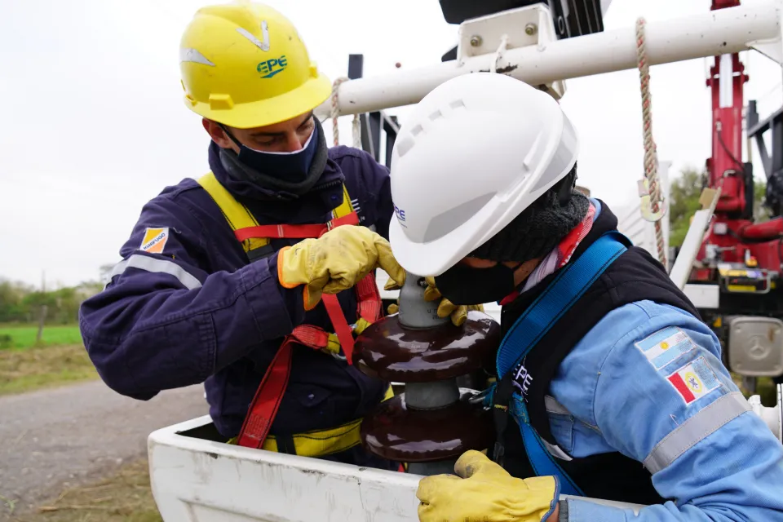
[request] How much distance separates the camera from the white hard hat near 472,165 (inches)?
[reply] 39
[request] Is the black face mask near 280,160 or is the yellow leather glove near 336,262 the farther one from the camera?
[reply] black face mask
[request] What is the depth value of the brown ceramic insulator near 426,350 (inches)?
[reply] 44
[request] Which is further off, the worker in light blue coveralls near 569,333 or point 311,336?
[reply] point 311,336
